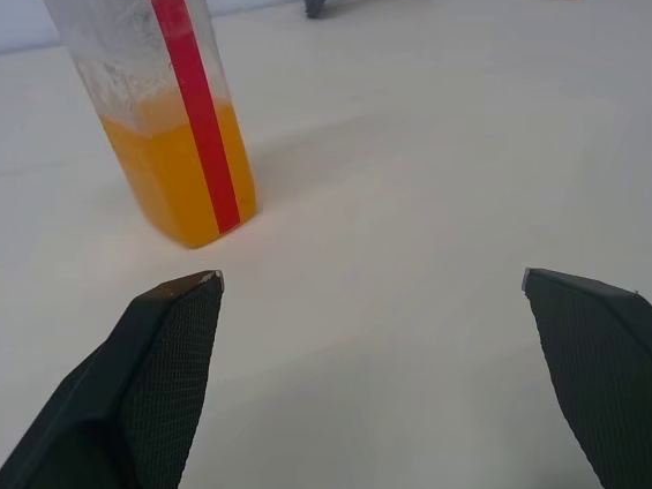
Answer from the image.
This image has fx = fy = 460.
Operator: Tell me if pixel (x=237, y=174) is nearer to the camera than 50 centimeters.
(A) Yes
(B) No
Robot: A
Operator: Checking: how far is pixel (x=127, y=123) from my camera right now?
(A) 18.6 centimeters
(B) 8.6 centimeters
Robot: A
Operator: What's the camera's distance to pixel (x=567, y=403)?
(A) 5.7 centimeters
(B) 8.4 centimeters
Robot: B
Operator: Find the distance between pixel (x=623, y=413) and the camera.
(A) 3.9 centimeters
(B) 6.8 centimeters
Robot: B
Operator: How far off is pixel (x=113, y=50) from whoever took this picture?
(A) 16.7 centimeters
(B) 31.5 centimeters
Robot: A
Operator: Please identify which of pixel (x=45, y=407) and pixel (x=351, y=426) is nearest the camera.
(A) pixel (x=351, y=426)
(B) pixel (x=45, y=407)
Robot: B
